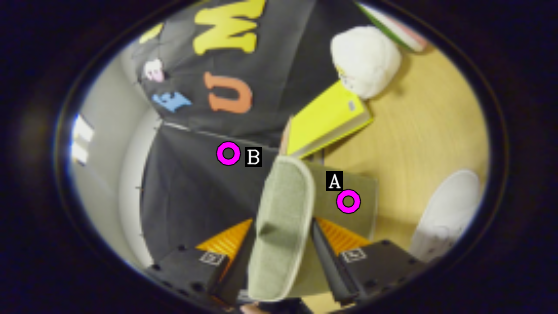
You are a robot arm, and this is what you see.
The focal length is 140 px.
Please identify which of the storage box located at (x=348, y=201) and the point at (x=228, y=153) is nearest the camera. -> The storage box located at (x=348, y=201).
